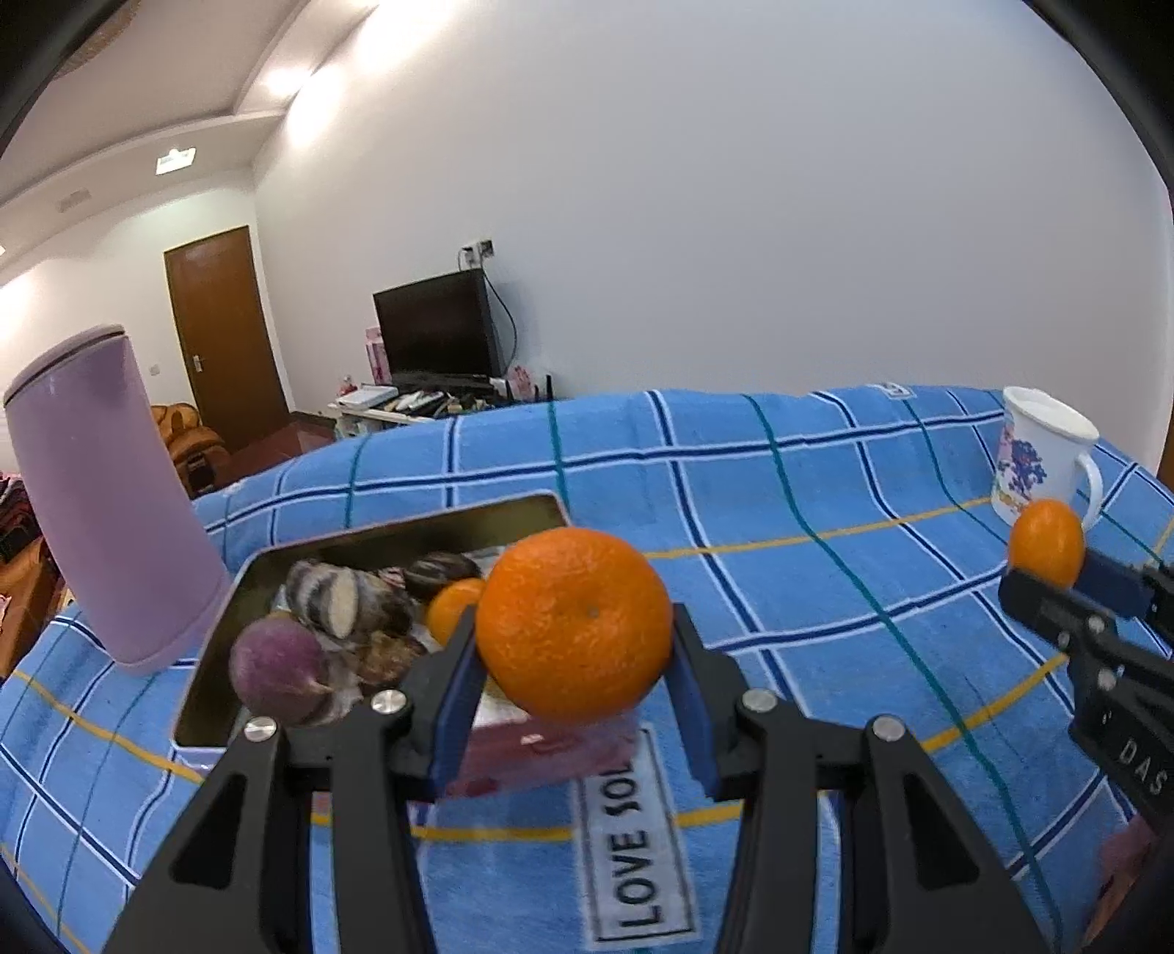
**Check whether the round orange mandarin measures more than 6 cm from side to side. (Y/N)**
N

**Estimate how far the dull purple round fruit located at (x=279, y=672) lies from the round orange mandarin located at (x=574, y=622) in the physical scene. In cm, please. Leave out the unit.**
15.2

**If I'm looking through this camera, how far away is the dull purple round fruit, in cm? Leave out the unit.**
15.5

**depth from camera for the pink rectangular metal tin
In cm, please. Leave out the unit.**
25.1

